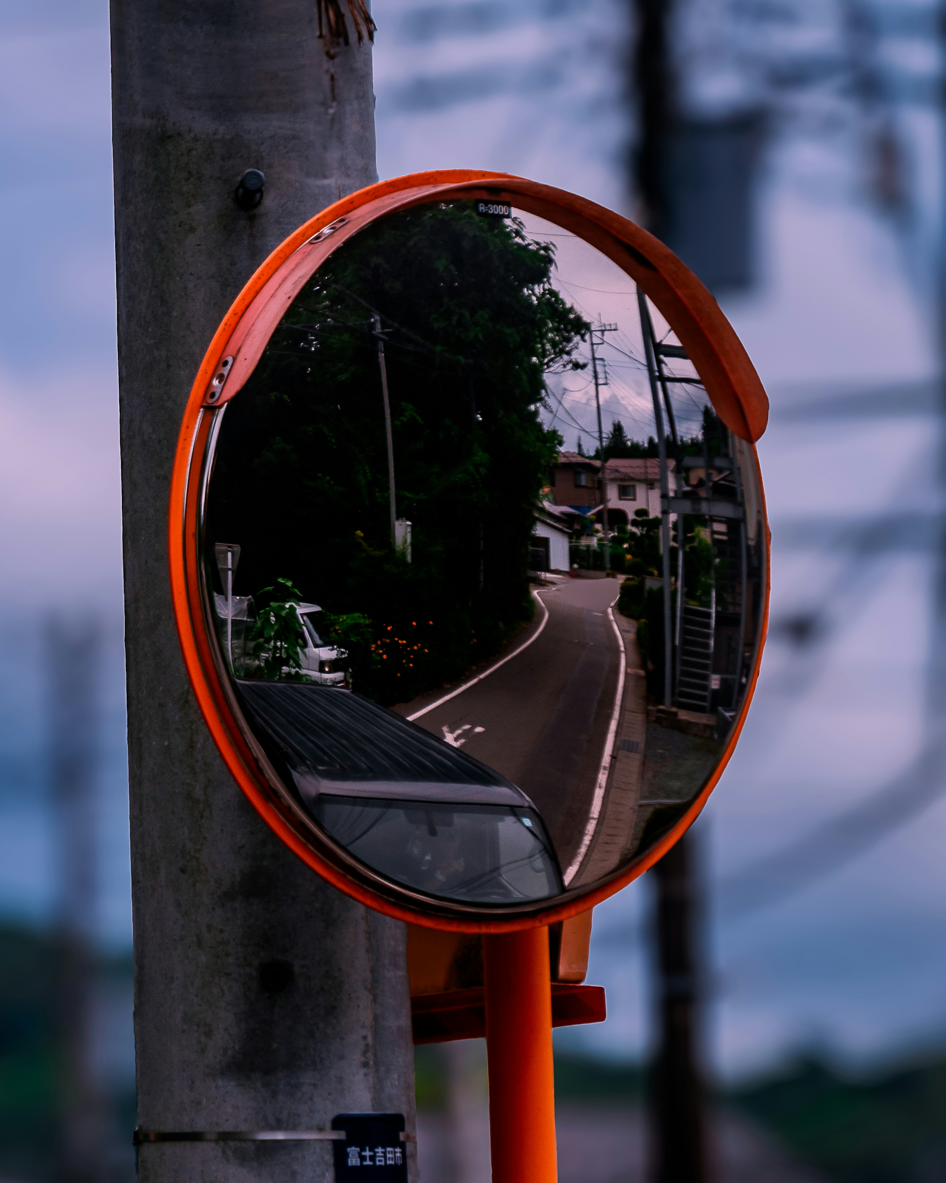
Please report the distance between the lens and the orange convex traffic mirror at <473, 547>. I'd estimate 6ft.
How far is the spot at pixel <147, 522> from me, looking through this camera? Around 6ft.
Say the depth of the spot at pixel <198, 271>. 6ft from the camera.
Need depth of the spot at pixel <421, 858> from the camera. I'd estimate 6ft.
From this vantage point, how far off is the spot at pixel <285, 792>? Looks like 6ft.
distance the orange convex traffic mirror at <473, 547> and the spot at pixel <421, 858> ~1ft
